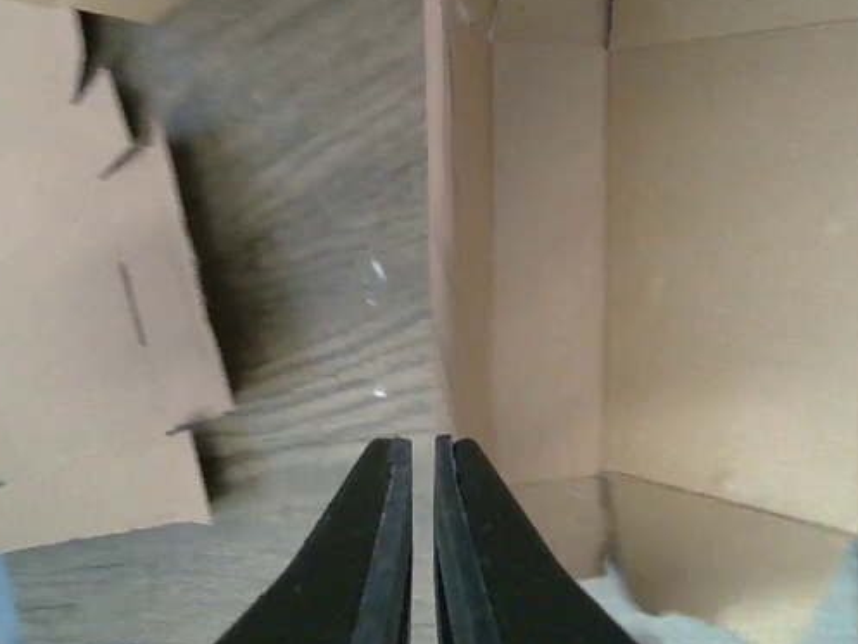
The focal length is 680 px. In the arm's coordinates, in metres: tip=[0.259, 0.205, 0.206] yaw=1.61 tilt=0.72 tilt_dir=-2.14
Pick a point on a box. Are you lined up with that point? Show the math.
Box: pixel (746, 327)
Where the gripper would land if lowered vertically: (688, 326)
Gap right in the image ≈ 0.017 m
Gap up in the image ≈ 0.002 m
Image right, in the arm's axes = (cos(yaw), sin(yaw)) = (cos(1.61), sin(1.61)) = (-0.039, 0.999)
Image up, in the arm's axes = (-sin(yaw), cos(yaw)) = (-0.999, -0.039)
Move = gap right * image right + gap up * image up = 0.017 * (-0.039, 0.999) + 0.002 * (-0.999, -0.039) = (-0.003, 0.017) m
New position = tip + move = (0.259, 0.205) + (-0.003, 0.017) = (0.256, 0.222) m
Distance to move = sqrt((-0.003)^2 + 0.017^2) = 0.017 m
Lined up (within 0.02 m)? 0.017 < 0.02, so yes
